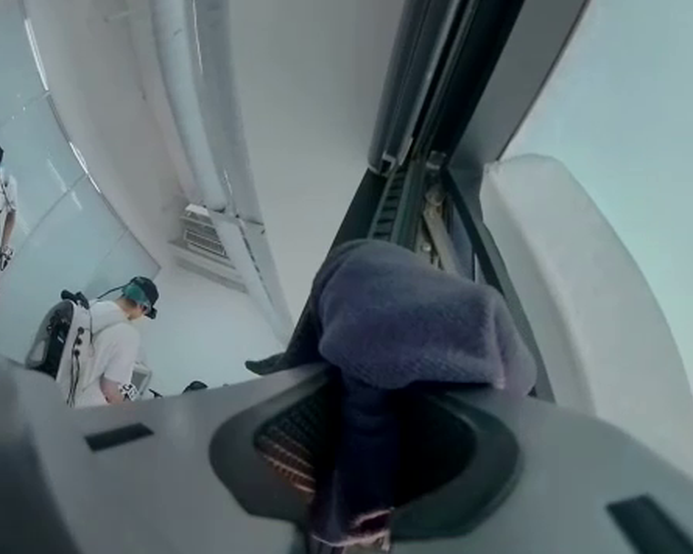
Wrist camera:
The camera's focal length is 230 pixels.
Operator: What is the depth value of the cloth at (410, 313) (mm)? Digits only.
Robot: 82
Operator: The spot at pixel (285, 246) — depth (mm)? Digits only.
Robot: 666
Operator: Tell me the distance from the viewpoint to the spot at pixel (187, 316). (in mm) Digits only.
Robot: 3570
Operator: Distance of the spot at pixel (186, 195) from the lens (mm)? Digits only.
Robot: 3054
Operator: Which sits further from the lens, the spot at pixel (341, 276) or the spot at pixel (181, 100)?
Robot: spot at pixel (181, 100)
Operator: I need the depth offset of the spot at pixel (186, 290) relative to the spot at pixel (335, 176), please. (in mm) Digits only.
Robot: 3391
